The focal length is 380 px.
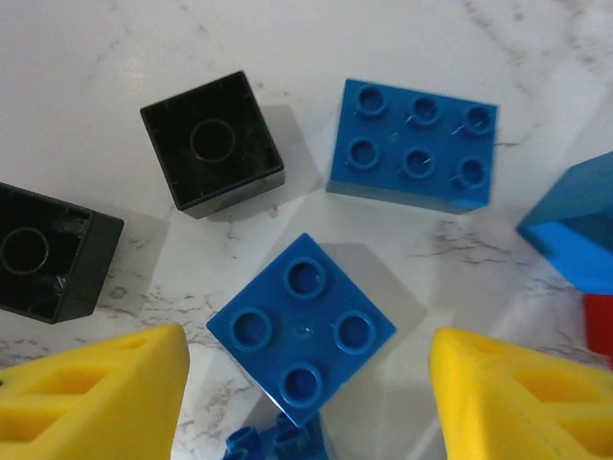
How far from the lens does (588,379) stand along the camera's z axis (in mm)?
67

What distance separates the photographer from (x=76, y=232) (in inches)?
4.07

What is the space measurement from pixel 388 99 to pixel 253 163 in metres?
0.04

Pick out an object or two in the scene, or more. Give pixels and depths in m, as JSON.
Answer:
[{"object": "blue six-stud brick", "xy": [414, 144], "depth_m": 0.110}, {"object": "blue four-stud brick", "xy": [302, 326], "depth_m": 0.083}]

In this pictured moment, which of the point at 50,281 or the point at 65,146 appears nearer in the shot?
the point at 50,281

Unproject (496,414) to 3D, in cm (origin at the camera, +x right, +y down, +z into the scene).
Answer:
(3.3, 3.2, 6.4)

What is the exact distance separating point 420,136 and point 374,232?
0.04m

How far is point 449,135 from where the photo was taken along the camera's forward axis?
11.1 centimetres

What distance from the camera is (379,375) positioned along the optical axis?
0.399 feet

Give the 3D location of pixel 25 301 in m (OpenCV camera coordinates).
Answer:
(-0.073, 0.019, 0.097)

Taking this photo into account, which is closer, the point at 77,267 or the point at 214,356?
the point at 77,267

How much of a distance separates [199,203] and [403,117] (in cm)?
6.4

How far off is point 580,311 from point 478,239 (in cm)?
4.3

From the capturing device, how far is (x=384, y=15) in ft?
0.45

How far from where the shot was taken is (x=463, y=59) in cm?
13.5

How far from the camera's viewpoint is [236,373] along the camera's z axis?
0.394ft

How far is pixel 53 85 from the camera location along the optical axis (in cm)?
12.9
